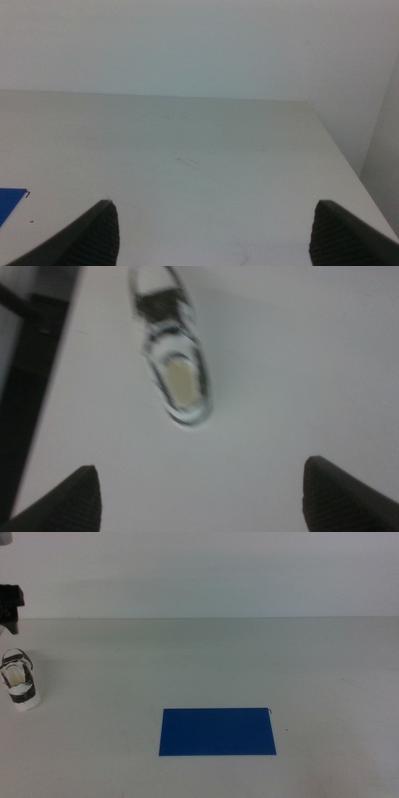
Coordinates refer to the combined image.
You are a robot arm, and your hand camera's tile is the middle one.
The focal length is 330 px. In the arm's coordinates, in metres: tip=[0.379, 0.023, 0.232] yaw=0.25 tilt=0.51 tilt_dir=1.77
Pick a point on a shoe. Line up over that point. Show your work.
Shoe: pixel (176, 355)
Going straight down, the gripper lands at: (195, 462)
Gap right in the picture: about -0.015 m
Gap up in the picture: about 0.094 m
Picture right, in the arm's axes = (cos(yaw), sin(yaw)) = (cos(0.25), sin(0.25)) = (0.969, 0.247)
Picture up, in the arm's axes = (-sin(yaw), cos(yaw)) = (-0.247, 0.969)
Move = gap right * picture right + gap up * picture up = -0.015 * (0.969, 0.247) + 0.094 * (-0.247, 0.969) = (-0.038, 0.087) m
New position = tip + move = (0.379, 0.023) + (-0.038, 0.087) = (0.341, 0.110) m
Distance to move = sqrt((-0.038)^2 + 0.087^2) = 0.095 m
Lined up already (within 0.02 m)? 0.095 >= 0.02, so no
